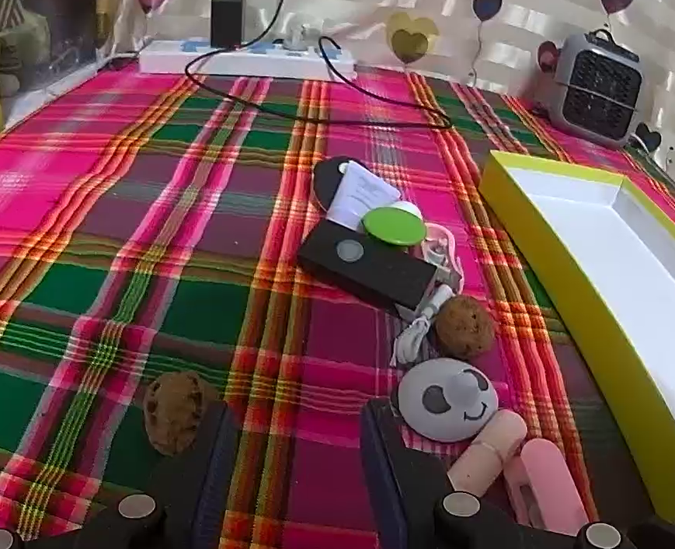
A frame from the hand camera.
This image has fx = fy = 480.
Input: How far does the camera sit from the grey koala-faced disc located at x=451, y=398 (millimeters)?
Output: 183
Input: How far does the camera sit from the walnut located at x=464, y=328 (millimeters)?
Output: 208
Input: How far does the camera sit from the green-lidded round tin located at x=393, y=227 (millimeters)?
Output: 243
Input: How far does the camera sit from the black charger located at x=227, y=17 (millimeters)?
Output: 492
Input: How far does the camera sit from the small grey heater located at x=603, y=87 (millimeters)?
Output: 492
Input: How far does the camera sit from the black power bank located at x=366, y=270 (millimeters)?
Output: 227
